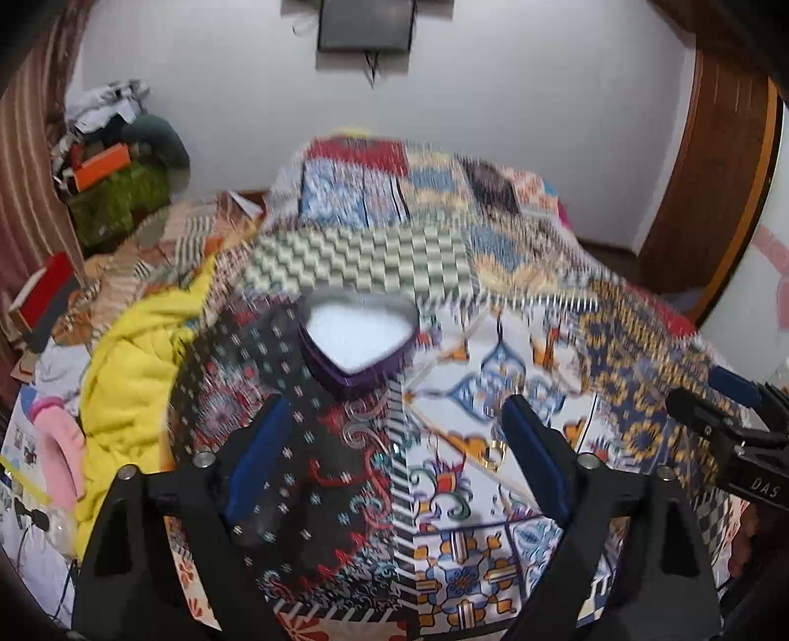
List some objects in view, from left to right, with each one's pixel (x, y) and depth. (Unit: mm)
- purple heart-shaped box: [353, 342]; 231 mm
- patchwork bedspread: [384, 515]; 148 mm
- gold ring: [499, 446]; 196 mm

